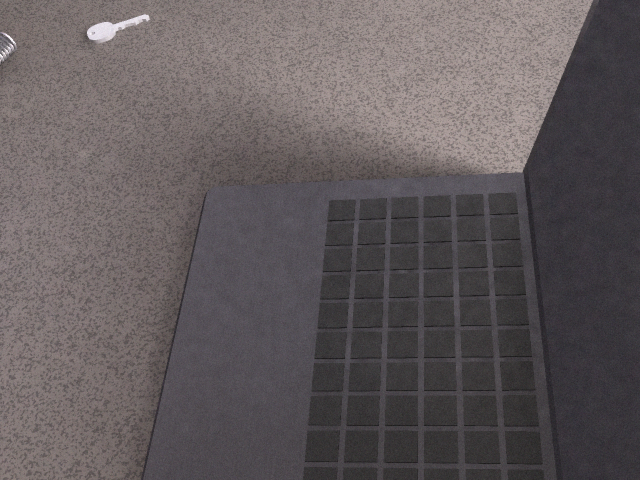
Input: Straight-line distance, point [369, 386] to the key at [110, 29]? No need to be exact. Spell it out.
Output: forty centimetres
Input: Any idea how far point [339, 463] is from point [337, 266]? No need to be exact. Spell it out.
Output: twelve centimetres
Input: Check whether the distance from the camera to the key at [110, 29] is below 40 centimetres.
Output: no
Input: How far into the scene is point [339, 463], counting from the camera? No need to be exact. Spell it out.
Output: thirty-nine centimetres
Input: Compare the depth of point [590, 382] and point [337, 266]. Which is farther?
Output: point [337, 266]
